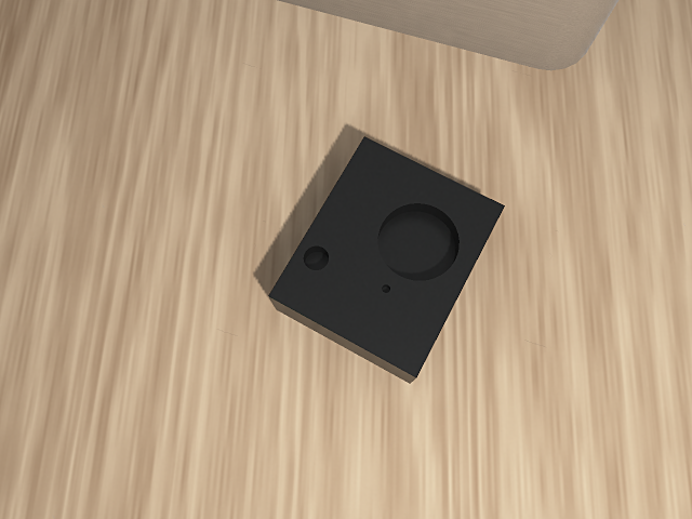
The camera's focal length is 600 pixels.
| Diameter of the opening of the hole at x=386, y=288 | 5 millimetres |
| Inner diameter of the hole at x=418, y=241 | 46 millimetres |
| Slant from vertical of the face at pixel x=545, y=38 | 0 deg |
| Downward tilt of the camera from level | 74 deg |
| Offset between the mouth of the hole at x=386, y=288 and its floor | 5 millimetres |
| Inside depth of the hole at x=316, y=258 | 11 millimetres |
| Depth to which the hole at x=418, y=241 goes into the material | 13 millimetres |
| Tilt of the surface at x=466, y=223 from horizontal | 0 deg |
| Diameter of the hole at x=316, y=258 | 14 millimetres |
